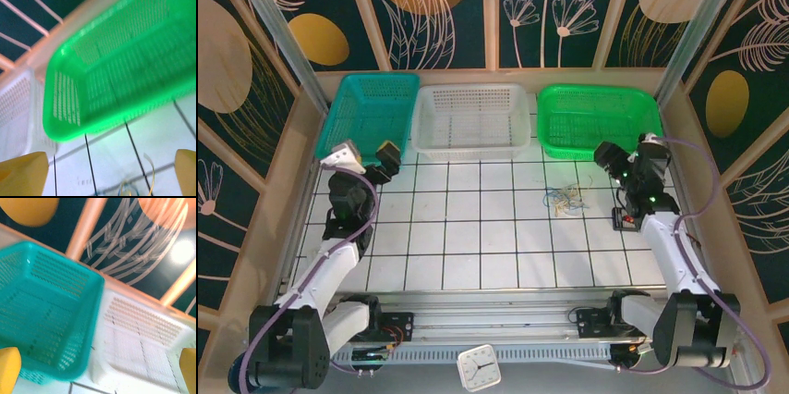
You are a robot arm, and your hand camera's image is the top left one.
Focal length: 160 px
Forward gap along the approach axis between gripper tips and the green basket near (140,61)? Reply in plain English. The forward offset of the green basket near (140,61) from the gripper's fingertips along the gripper's axis is 29.9 centimeters.
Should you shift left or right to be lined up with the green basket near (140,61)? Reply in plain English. Measured against the claw, the green basket near (140,61) lies right.
